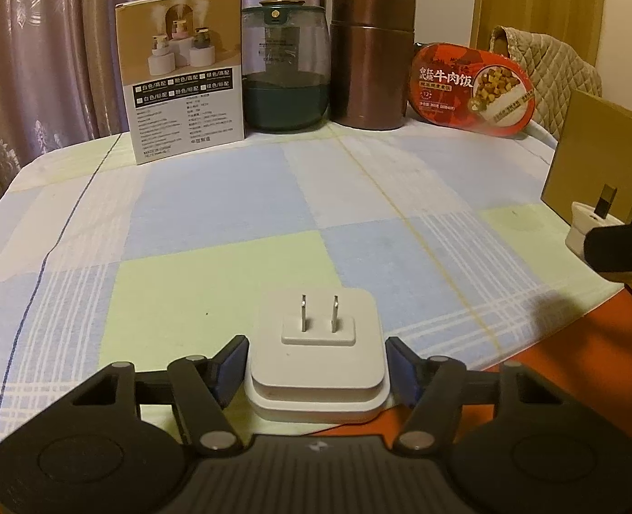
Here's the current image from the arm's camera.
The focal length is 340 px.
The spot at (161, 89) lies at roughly 29.5 cm from the camera.
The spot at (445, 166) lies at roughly 34.4 cm from the camera.
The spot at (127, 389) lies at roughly 7.4 cm from the camera.
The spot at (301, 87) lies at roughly 36.3 cm from the camera.
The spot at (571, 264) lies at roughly 22.6 cm from the camera.
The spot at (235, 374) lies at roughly 12.0 cm from the camera.
